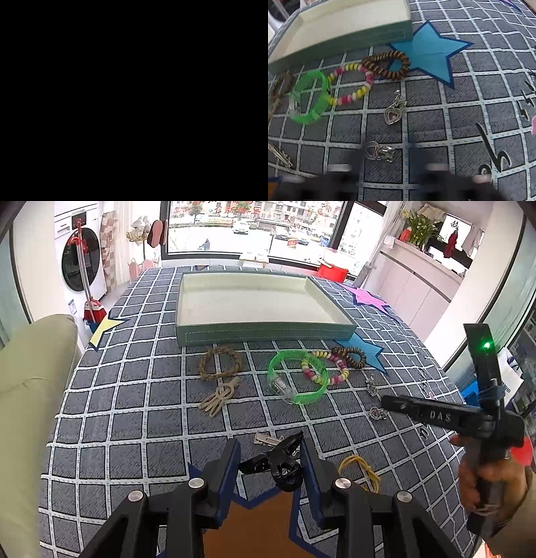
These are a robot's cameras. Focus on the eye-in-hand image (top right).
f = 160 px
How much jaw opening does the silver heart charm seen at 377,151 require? Just about 1.6 centimeters.
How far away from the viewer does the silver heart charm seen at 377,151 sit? 14.6 centimeters or so.
